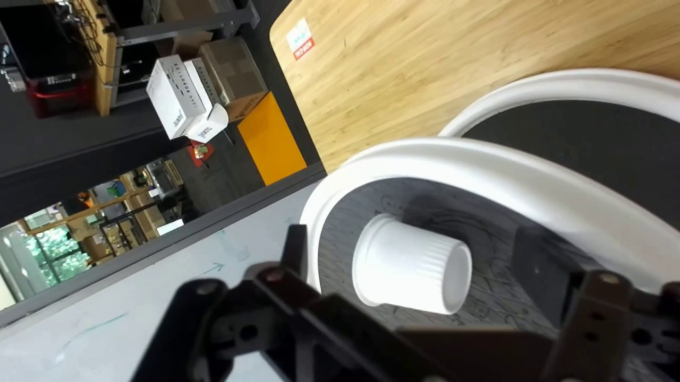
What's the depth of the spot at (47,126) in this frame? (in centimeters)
200.6cm
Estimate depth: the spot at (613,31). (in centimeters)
26.2cm
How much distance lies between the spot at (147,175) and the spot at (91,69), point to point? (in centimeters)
250.5cm
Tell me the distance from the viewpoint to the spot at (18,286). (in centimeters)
394.0cm
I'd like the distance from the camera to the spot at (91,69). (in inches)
70.0in
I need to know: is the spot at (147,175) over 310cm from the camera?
Yes
